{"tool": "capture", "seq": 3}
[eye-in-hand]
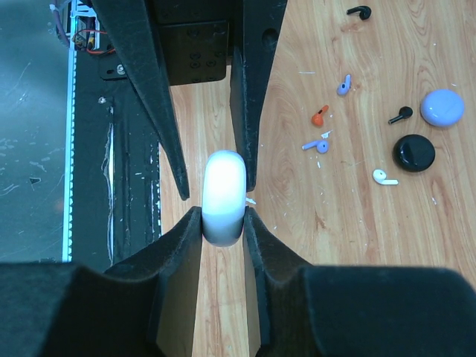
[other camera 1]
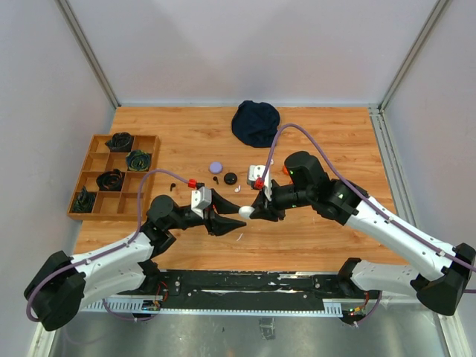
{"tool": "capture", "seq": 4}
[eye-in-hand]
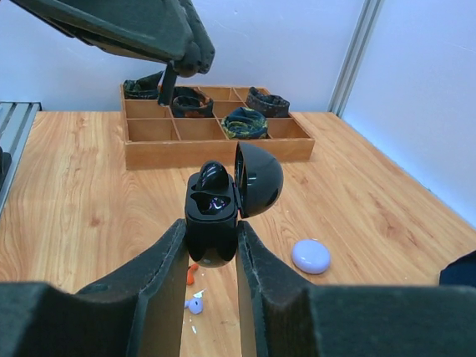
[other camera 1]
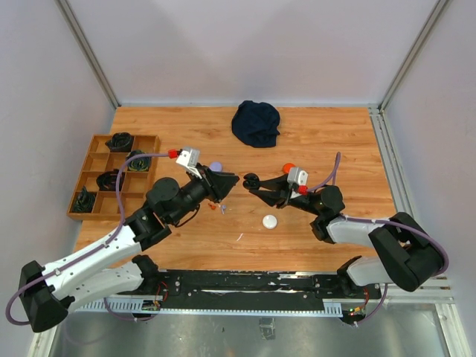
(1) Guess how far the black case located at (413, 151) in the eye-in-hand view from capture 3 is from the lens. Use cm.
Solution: 35.8 centimeters.
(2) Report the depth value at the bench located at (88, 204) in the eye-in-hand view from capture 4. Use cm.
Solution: 44.9 centimeters.
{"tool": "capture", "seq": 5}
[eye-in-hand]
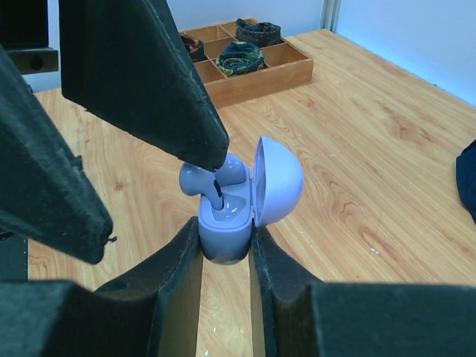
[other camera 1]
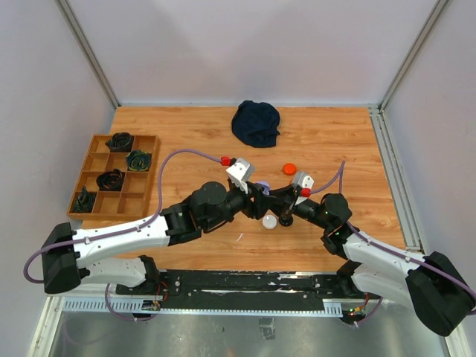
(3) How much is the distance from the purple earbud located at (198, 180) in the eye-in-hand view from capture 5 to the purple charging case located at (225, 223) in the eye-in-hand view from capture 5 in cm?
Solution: 1.9 centimeters.
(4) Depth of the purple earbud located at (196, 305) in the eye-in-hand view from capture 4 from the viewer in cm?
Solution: 34.1 centimeters.
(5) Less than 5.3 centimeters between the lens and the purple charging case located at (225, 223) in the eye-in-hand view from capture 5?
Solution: No.
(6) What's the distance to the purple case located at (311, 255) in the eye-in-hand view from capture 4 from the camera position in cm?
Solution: 40.9 centimeters.
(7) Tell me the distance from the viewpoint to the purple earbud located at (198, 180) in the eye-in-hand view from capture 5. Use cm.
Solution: 11.8 centimeters.
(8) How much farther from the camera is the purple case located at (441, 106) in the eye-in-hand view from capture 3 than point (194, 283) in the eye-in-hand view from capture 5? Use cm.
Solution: 25.7 centimeters.
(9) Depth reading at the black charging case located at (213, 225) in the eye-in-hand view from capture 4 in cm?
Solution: 11.7 centimeters.
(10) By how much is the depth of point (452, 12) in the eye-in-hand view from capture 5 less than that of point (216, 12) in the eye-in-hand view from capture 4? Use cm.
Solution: 11.7 centimeters.
